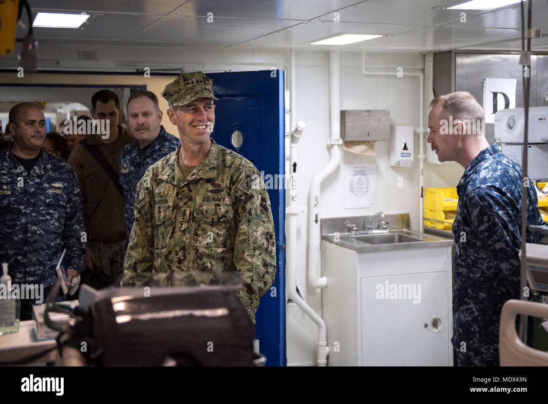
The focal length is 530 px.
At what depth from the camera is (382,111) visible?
4250 mm

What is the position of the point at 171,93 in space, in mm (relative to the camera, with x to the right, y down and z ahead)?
(-445, -470, 2297)

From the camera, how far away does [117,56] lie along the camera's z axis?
379 cm

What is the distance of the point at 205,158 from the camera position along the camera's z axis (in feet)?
7.59

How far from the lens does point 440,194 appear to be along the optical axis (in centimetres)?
430

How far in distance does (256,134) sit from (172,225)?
1374mm

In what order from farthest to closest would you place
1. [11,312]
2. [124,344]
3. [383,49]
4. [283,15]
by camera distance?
[383,49], [283,15], [11,312], [124,344]

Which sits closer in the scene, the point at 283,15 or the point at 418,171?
the point at 283,15

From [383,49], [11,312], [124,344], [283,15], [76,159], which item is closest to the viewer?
[124,344]

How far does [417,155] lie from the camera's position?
179 inches

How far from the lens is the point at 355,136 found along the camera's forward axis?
166 inches

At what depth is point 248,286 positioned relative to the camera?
6.98 ft

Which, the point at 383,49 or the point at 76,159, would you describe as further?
the point at 383,49

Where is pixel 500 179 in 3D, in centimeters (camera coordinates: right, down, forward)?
(92, -9, 214)

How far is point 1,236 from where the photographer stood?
9.62ft

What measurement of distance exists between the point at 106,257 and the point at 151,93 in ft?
3.71

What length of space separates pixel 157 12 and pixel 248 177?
1080 millimetres

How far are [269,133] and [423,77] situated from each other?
69.6 inches

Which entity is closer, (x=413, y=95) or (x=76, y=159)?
(x=76, y=159)

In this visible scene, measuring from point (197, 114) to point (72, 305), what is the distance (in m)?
0.93

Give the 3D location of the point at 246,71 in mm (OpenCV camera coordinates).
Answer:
(-198, -938, 3803)

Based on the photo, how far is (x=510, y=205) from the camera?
6.95 feet
